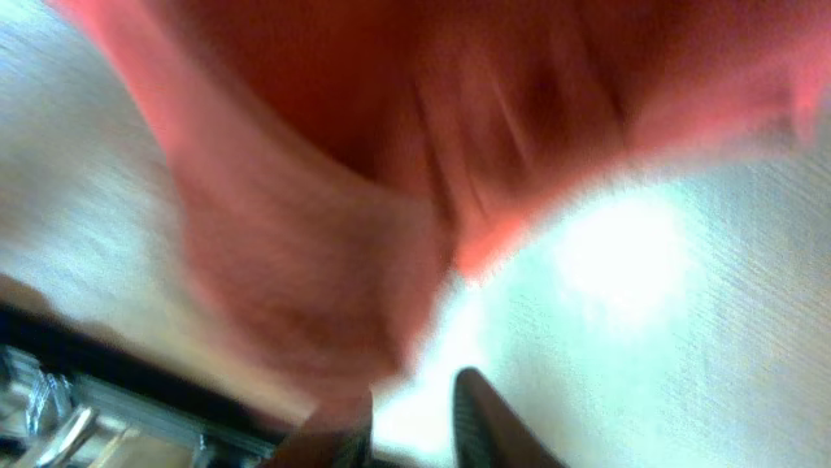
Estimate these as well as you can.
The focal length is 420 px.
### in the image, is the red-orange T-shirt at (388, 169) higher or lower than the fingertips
In the image, the red-orange T-shirt at (388, 169) appears higher than the fingertips.

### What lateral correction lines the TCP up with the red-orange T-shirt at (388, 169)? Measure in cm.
About 0.7 cm to the left, I think.

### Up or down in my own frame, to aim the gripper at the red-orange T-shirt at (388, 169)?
The gripper should go up.

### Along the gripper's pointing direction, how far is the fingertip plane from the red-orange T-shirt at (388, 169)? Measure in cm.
Approximately 5.7 cm.

